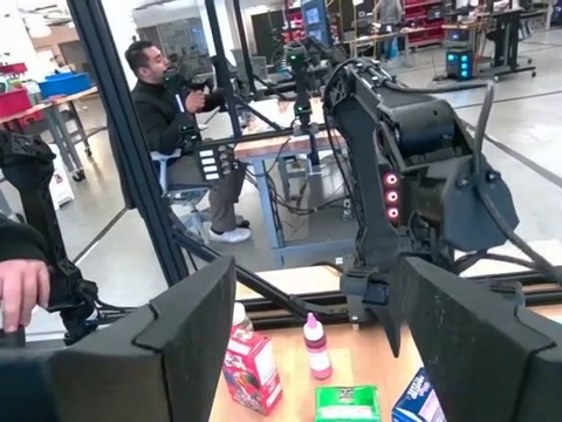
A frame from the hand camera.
Judging by eye, the surface at <494, 133> is 3.8 meters from the camera.
The surface at <259, 133> has a depth from the camera of 2.0 meters.
A string stretched from the surface at <321, 142> to the surface at <505, 28> would measure 5.3 meters.
The distance from the camera to the surface at <505, 28> is 5.5 meters.
